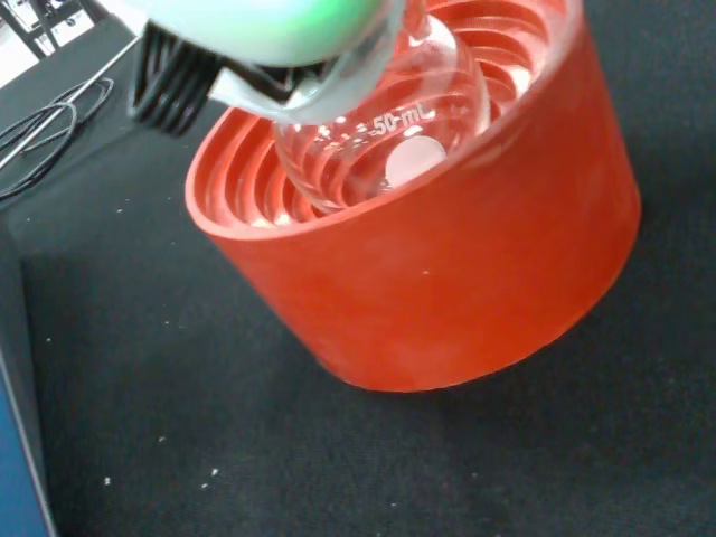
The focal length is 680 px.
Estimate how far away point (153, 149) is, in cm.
33.2
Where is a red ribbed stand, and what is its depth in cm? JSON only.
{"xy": [449, 280], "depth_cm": 12.4}
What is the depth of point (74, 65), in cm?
54.7
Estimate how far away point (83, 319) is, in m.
0.243
